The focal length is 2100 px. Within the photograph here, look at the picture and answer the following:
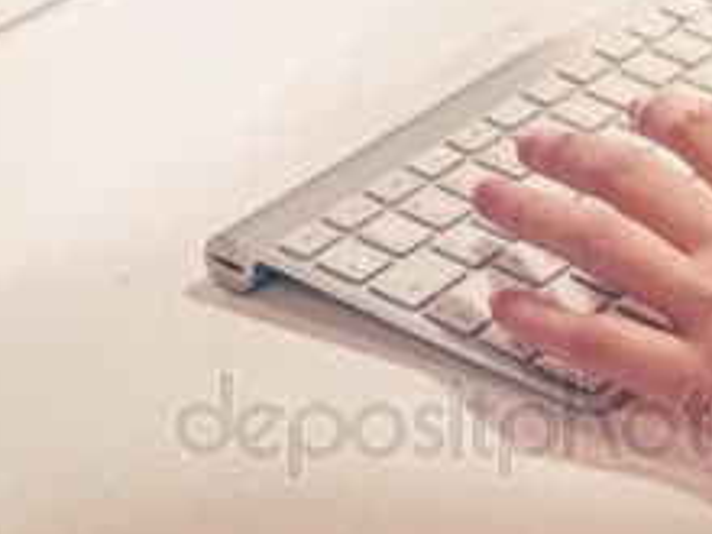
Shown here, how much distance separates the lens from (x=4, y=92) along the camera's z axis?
2.71 ft

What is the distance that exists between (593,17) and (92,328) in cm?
24

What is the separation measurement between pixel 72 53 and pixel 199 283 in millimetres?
174

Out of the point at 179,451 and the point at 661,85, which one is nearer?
the point at 179,451

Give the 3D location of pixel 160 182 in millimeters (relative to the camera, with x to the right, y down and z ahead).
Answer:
(-71, -31, 767)

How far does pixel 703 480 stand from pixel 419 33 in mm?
290

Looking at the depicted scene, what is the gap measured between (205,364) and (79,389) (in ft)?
0.13

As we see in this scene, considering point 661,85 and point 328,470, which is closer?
point 328,470

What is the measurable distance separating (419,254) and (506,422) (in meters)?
0.08

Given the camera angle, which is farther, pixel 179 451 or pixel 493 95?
pixel 493 95

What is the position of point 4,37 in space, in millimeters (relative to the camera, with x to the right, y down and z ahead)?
(-142, -93, 860)

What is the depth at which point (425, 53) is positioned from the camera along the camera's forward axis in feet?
2.73

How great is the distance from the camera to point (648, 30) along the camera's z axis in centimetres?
79

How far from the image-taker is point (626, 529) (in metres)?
0.60

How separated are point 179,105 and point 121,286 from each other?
0.12m

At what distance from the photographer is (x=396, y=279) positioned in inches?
26.8

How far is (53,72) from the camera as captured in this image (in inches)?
32.9

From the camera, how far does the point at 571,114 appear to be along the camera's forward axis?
751 mm

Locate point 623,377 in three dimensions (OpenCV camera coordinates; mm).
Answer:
(81, 34, 638)

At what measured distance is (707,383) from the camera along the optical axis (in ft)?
2.07

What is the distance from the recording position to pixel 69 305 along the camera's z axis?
705mm
